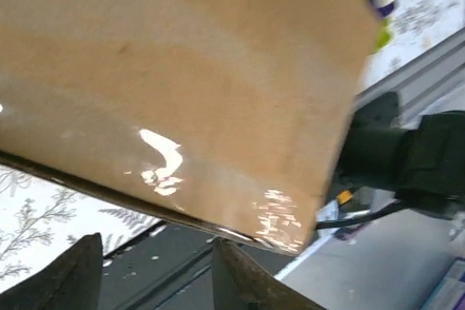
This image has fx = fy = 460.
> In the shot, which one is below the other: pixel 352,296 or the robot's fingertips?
pixel 352,296
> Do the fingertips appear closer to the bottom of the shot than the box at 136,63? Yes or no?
yes
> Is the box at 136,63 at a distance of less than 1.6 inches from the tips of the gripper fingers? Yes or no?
no
